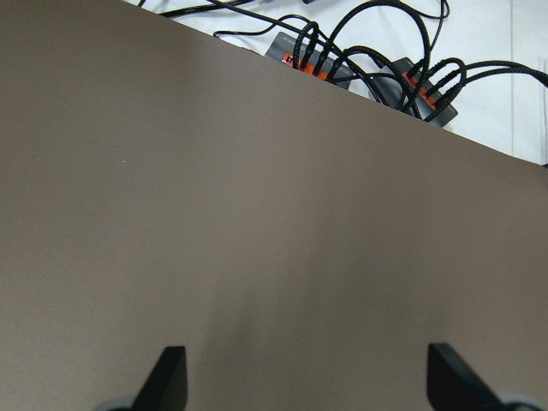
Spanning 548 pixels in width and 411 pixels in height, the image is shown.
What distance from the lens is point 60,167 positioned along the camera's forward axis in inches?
10.47

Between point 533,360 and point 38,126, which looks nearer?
point 38,126

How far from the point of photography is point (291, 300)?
10.90 inches

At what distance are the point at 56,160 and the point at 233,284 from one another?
0.475 feet

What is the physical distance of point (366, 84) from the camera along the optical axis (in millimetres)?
407

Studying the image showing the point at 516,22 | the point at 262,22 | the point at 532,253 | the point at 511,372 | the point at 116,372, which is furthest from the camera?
the point at 516,22

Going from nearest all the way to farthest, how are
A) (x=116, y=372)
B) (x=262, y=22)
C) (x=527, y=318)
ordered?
(x=116, y=372) → (x=527, y=318) → (x=262, y=22)

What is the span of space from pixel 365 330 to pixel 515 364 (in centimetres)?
12.7

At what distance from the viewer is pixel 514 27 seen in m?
0.60

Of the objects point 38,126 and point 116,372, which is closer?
point 116,372

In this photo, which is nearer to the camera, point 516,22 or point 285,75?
point 285,75

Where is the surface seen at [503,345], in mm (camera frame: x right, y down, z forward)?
(178, 107, 309)

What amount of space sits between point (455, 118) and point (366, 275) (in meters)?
0.29

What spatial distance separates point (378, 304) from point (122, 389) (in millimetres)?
180

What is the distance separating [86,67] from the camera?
296 mm

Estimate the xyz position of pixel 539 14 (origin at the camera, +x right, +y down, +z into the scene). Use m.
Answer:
(0.424, -0.311, 0.633)

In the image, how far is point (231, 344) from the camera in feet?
0.83

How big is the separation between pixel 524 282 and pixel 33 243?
0.38 metres

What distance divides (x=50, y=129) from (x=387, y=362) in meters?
0.28

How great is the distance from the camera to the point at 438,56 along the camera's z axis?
52.3 cm

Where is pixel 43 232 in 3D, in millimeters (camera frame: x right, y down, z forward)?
(-145, 16, 249)

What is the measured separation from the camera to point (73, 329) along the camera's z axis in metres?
0.23

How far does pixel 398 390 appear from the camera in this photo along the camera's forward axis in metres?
0.27
